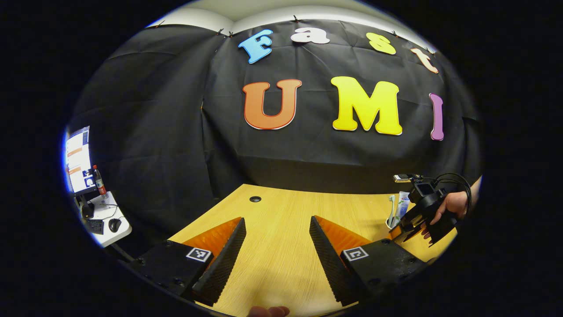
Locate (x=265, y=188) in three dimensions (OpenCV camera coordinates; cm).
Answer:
(-7.8, 15.5, 65.4)

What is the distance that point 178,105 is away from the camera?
489 millimetres

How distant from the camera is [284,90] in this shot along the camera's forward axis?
57.9 cm

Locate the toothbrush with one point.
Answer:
(391, 215)

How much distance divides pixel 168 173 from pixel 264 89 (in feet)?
2.138

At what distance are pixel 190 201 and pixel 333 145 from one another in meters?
0.777

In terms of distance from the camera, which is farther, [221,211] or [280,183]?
[280,183]

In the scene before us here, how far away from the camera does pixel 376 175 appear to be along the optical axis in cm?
54.3

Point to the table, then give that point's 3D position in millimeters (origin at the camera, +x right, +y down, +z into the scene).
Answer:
(281, 215), at (2, 217, 443)

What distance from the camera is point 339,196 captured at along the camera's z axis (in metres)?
0.578

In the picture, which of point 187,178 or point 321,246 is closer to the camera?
point 321,246

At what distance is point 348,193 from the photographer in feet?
1.977

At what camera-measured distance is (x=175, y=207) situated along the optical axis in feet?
1.687

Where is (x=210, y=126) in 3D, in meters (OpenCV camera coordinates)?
(-0.381, -0.206, 0.661)

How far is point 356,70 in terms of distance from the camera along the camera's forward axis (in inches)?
17.91

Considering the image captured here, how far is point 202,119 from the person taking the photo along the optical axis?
0.639m

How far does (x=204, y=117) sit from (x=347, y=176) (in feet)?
2.635

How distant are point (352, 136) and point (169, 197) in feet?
3.008
